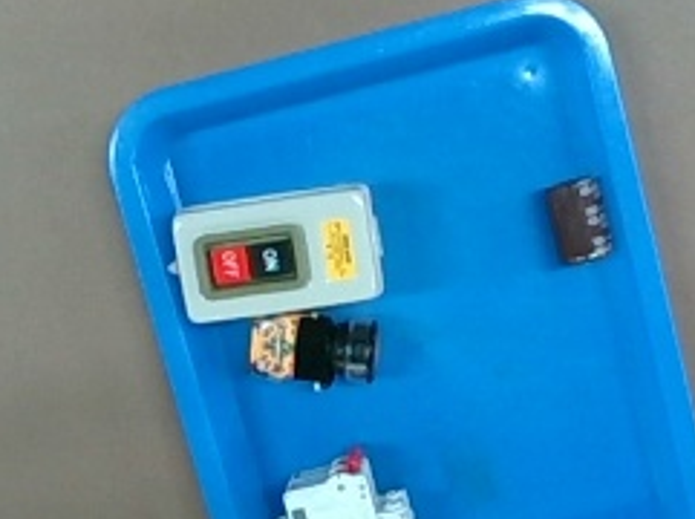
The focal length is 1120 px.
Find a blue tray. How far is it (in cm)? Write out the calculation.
Position in the image: (532, 413)
Edge pixels: (177, 405), (663, 279)
Apparent size = sqrt((663 - 177)^2 + (405 - 279)^2) = 502 px
Physical size ≈ 26.3 cm
Distance = focal length * physical size / apparent size = 1120 * 26.3 / 502 = 58.7 cm
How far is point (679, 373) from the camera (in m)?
0.589
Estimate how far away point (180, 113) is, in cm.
57.7
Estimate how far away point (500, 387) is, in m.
0.619
